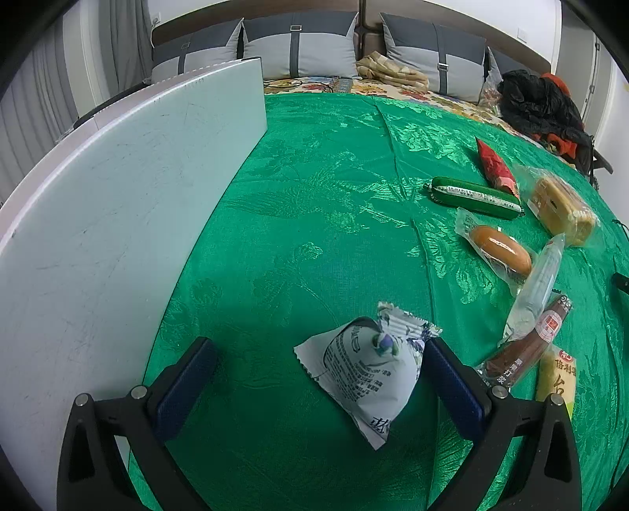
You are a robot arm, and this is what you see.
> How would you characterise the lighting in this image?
The scene is evenly and brightly lit, with soft highlights on the shiny cloth and plastic wrappers.
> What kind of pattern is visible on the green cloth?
The green cloth has a shiny, tone-on-tone leafy or floral pattern.
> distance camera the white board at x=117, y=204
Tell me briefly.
From the viewpoint of this photo, the white board at x=117, y=204 is 7.8cm away.
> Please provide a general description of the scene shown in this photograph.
Several packaged food items lie on a shiny green cloth, with the dark jaws of a gripper visible in the foreground. A curved white panel stands on the left, and grey cushions are lined up along the back. A dark bundle with orange parts rests at the upper right.
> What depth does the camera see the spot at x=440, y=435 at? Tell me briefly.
The spot at x=440, y=435 is at a depth of 8.5cm.
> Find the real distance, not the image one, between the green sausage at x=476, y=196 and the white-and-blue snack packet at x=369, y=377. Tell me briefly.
From the green sausage at x=476, y=196 to the white-and-blue snack packet at x=369, y=377 it is 17.3cm.
